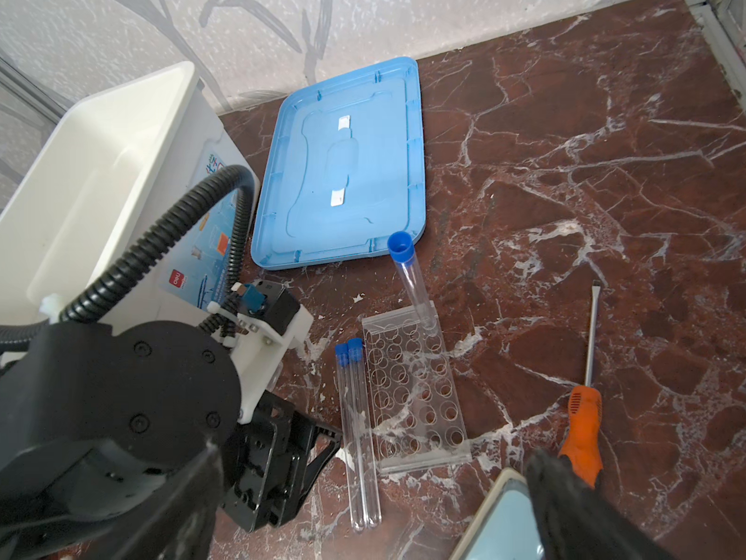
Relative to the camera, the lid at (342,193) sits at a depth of 443 mm.
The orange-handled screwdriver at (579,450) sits 224 mm from the gripper's fingertips.
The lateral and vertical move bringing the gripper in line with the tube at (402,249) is 22 mm to the right and 15 mm up.
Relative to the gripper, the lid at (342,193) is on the left.
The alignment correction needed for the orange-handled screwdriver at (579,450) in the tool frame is 159 mm to the right and 124 mm down.
